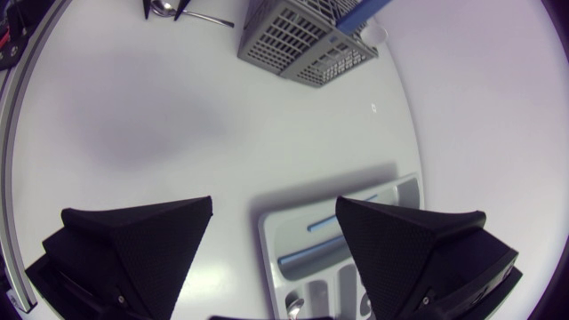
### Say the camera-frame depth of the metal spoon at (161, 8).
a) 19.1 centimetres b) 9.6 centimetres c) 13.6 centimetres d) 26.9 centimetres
a

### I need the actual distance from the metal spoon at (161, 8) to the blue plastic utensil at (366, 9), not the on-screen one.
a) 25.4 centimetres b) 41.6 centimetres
a

